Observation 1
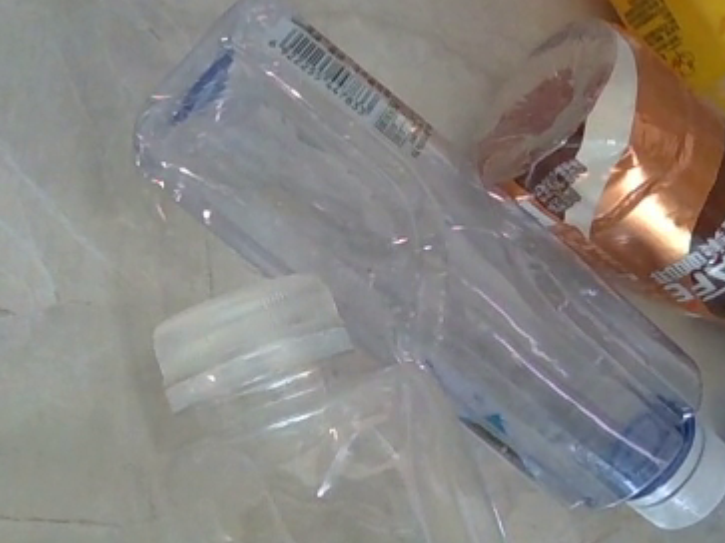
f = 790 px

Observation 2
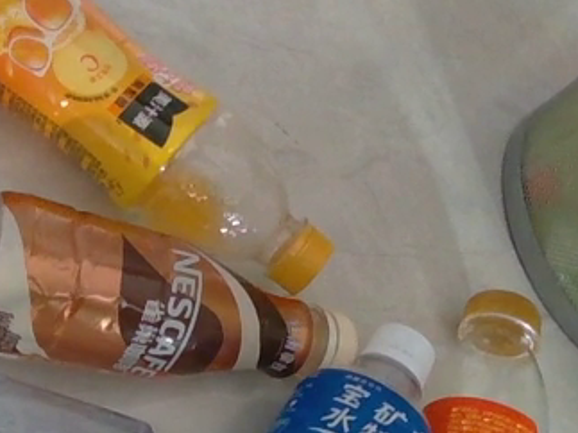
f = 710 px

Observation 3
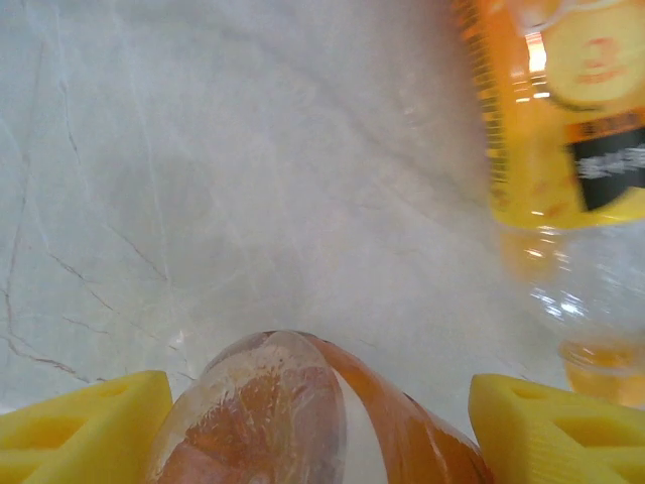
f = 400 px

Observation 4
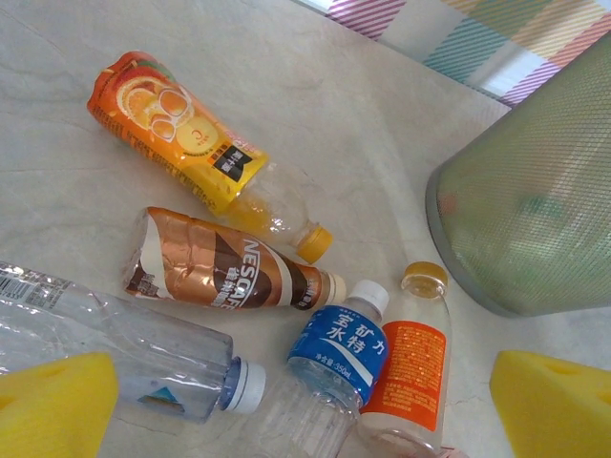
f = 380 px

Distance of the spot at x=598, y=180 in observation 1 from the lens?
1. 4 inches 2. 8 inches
2

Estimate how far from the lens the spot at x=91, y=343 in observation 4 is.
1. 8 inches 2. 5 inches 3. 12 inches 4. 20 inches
1

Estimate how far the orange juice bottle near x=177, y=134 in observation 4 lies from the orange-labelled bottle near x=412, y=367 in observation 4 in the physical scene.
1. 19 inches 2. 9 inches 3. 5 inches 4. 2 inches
2

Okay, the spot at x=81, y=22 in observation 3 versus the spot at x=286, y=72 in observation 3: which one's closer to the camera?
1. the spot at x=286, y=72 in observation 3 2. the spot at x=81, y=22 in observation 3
2

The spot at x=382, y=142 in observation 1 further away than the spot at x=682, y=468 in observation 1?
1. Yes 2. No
2

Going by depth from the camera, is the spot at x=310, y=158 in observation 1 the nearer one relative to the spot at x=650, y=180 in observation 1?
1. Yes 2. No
1

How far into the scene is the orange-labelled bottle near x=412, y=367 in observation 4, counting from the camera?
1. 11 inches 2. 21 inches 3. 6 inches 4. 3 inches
1

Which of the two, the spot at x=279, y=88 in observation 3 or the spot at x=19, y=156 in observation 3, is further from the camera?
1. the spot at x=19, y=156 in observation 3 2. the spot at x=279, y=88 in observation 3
2

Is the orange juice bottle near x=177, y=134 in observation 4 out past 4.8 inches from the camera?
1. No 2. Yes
2

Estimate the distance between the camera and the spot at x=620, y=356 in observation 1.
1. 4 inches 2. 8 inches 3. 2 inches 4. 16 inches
2

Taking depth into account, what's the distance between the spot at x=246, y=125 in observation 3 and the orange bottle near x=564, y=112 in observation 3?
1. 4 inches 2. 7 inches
1

